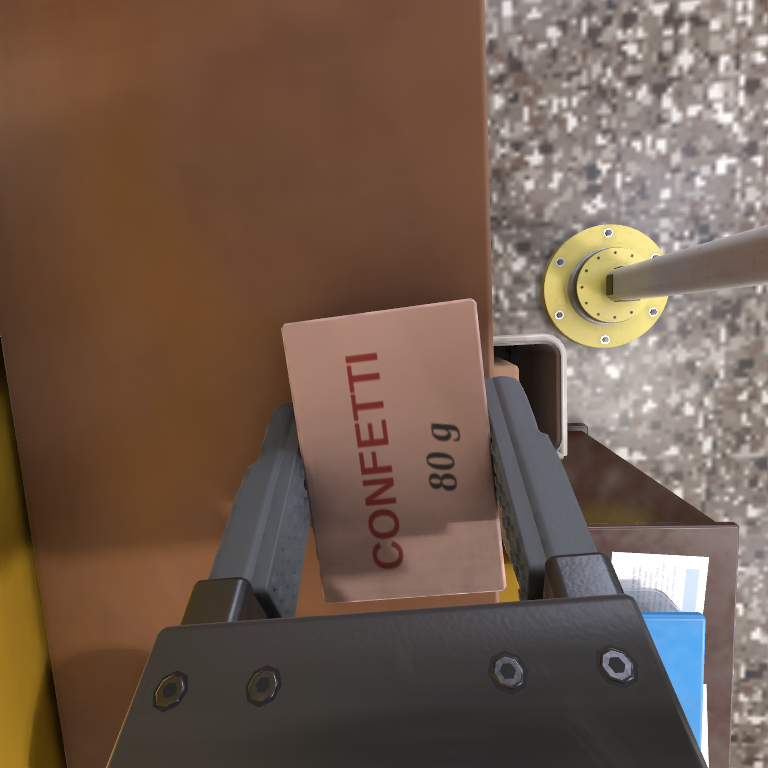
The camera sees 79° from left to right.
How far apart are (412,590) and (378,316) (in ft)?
0.22

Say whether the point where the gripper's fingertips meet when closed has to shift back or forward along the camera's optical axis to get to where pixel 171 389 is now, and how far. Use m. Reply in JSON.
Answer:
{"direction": "forward", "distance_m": 0.021}

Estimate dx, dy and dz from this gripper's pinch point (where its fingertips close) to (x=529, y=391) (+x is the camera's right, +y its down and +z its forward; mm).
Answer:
(387, 12, 1118)

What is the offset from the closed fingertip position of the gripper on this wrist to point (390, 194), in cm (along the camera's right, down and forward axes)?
(-0.2, -6.4, 0.7)

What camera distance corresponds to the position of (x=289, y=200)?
0.460 feet

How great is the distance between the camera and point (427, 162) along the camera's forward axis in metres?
0.14

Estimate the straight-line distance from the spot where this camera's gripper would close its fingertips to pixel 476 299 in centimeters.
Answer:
4.2

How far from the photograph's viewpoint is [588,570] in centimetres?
7.5

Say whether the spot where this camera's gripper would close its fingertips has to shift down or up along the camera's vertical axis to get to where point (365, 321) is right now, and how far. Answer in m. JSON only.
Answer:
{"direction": "up", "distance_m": 0.022}

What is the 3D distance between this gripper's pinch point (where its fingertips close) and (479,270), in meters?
0.05

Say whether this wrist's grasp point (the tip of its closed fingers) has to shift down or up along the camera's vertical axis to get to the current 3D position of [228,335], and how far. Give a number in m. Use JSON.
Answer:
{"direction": "up", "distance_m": 0.023}

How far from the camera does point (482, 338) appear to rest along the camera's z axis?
0.14m

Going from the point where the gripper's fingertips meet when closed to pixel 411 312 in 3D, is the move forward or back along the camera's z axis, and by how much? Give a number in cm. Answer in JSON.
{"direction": "back", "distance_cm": 2.6}

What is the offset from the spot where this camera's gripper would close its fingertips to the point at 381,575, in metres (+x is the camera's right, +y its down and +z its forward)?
(-0.004, 0.039, -0.017)

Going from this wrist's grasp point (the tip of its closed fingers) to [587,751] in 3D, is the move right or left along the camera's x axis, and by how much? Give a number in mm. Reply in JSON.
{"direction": "right", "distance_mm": 18}

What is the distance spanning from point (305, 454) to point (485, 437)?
4.2cm

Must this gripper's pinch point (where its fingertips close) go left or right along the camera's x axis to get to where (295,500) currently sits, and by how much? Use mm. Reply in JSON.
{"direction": "left", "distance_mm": 23}

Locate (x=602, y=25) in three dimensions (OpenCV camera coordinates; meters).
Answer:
(0.625, -1.026, 1.331)

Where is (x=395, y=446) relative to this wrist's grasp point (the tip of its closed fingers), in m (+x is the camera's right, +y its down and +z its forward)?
(-0.001, 0.007, -0.022)

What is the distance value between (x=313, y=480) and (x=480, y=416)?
4.2 centimetres
